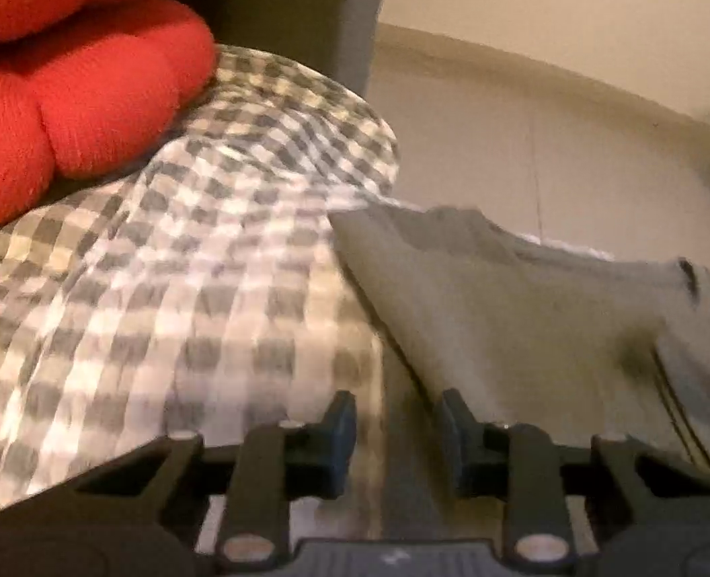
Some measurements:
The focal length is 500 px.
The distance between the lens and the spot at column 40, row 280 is 9.4 in.
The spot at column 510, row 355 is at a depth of 8.2 in.
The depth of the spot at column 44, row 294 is 8.9 in.
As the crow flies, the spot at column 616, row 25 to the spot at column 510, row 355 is 69.4 in.
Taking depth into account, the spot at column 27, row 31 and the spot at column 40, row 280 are 6.1 in apart.
